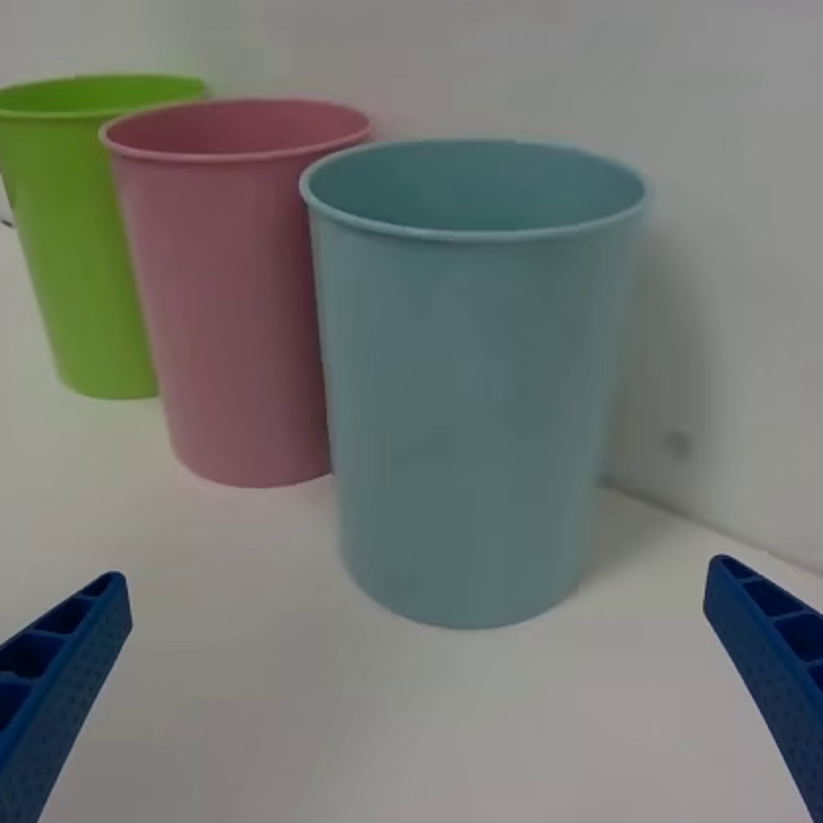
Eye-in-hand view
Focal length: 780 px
**Question:** Test: the light blue bin at pixel column 469, row 402 width greater than 19 centimetres?
**Answer:** No

**Question:** What's the overall length of the light blue bin at pixel column 469, row 402 (cm)? Number only.
**Answer:** 27.3

